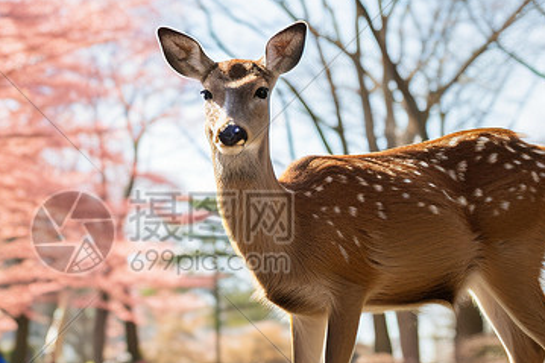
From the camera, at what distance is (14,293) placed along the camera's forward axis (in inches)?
821

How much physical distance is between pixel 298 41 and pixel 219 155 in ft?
2.32

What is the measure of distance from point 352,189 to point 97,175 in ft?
58.9

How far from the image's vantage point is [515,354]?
4.18 m

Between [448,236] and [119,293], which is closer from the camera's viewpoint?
[448,236]

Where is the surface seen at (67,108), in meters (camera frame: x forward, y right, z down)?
(17.64, -4.47, -1.60)

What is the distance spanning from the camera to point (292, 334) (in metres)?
3.85

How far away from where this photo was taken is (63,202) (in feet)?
63.3

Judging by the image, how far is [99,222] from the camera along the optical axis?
823 inches

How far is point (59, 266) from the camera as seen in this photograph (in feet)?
72.4

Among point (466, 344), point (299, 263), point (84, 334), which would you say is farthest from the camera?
point (84, 334)

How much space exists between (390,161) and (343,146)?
50.9ft

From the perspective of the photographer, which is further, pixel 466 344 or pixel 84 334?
pixel 84 334

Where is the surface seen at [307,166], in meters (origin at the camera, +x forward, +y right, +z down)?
(4.11, 0.16, -0.07)

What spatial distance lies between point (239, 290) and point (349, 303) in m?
31.9

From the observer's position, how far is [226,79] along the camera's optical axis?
390 cm

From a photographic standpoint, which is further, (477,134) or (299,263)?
(477,134)

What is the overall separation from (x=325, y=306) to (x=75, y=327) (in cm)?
3849

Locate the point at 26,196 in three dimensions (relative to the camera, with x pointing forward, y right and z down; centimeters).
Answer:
(1621, -498, 30)

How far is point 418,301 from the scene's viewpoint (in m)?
4.02

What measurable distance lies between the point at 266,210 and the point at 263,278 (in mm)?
331

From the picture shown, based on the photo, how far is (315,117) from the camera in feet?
65.9

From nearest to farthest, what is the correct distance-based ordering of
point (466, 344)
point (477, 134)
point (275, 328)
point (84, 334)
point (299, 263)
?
point (299, 263)
point (477, 134)
point (466, 344)
point (275, 328)
point (84, 334)
